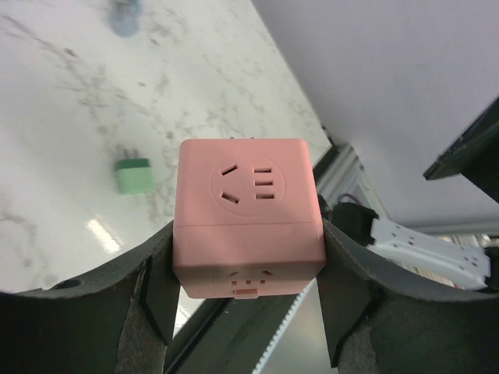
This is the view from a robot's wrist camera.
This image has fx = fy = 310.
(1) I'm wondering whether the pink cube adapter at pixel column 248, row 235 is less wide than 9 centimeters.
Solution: Yes
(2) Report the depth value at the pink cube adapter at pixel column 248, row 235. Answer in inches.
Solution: 4.5
